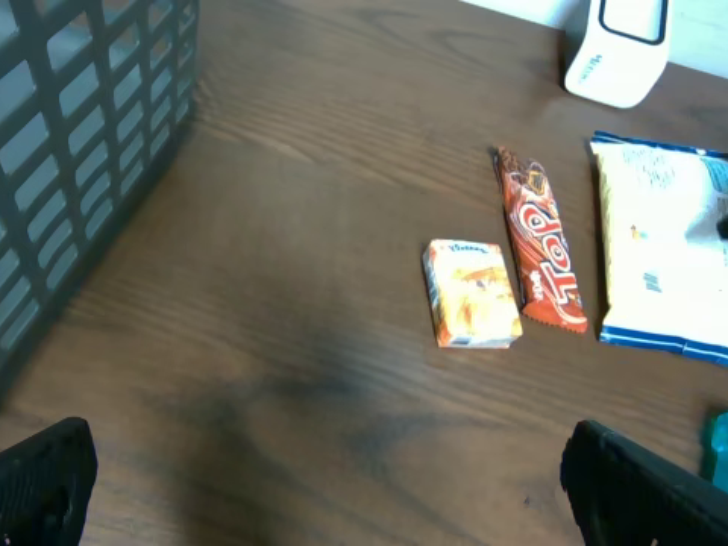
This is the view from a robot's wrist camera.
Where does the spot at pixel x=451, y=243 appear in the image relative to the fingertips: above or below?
above
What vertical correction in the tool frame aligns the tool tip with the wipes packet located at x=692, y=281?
100 millimetres down
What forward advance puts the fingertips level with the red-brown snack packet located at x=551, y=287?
245 millimetres
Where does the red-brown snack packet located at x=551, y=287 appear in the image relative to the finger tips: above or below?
above
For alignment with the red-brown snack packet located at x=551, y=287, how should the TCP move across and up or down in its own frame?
163 millimetres to the right, 93 millimetres down
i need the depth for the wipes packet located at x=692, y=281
381 millimetres
